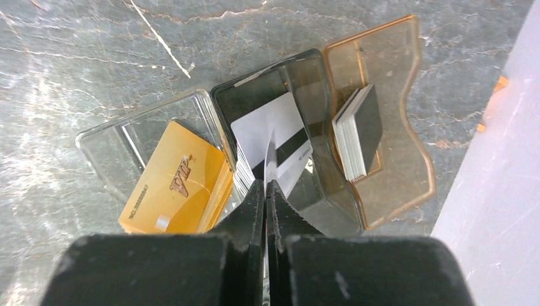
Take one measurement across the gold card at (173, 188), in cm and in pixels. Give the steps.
True size: about 7.1 cm
Endpoints: (143, 172), (220, 213)
Size in the image = sqrt((220 - 143)^2 + (213 - 172)^2) = 87 px
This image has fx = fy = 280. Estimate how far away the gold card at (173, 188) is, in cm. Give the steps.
Depth = focal length * true size / size in the image = 280 * 7.1 / 87 = 22.9 cm
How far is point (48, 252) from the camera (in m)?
0.23
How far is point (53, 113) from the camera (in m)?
0.20
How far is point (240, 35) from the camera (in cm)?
22.7
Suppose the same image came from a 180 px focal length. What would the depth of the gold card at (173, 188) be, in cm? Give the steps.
Depth = focal length * true size / size in the image = 180 * 7.1 / 87 = 14.7 cm
